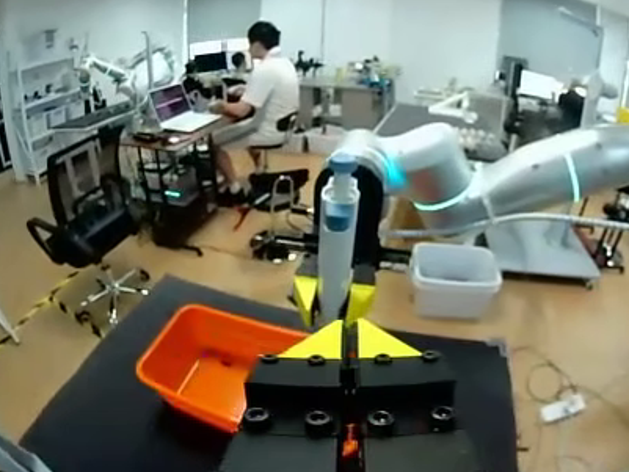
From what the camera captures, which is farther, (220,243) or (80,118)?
(80,118)

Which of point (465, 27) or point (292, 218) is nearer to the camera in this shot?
point (292, 218)

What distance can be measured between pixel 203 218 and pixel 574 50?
17.818 ft

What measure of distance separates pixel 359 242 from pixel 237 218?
2.260m

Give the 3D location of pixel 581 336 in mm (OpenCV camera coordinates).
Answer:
(1382, 592, 1294)

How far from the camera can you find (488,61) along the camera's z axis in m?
3.842

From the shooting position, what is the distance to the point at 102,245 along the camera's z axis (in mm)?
1265

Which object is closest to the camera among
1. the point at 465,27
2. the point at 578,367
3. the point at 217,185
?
the point at 578,367

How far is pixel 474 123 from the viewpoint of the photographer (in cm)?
199.0

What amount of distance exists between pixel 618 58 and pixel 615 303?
14.837 feet

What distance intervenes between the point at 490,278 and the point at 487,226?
1.237 metres

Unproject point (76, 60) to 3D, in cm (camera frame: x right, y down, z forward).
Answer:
(-342.2, -226.6, 326.4)

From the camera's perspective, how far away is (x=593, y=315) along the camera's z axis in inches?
54.77

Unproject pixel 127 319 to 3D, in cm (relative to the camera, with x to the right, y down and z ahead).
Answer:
(-36.1, 16.8, 55.9)

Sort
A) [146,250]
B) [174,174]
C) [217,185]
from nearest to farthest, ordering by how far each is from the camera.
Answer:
1. [146,250]
2. [174,174]
3. [217,185]

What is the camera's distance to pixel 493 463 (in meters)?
0.324

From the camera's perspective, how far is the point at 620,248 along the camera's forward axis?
74.05 inches

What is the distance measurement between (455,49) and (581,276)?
3.795 m

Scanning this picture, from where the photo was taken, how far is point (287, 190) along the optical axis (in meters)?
1.779

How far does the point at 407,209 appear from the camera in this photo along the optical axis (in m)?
2.081

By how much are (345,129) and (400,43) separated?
73.38 inches

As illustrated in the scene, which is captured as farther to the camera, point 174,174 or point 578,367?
point 174,174

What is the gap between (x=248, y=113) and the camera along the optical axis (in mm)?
2152
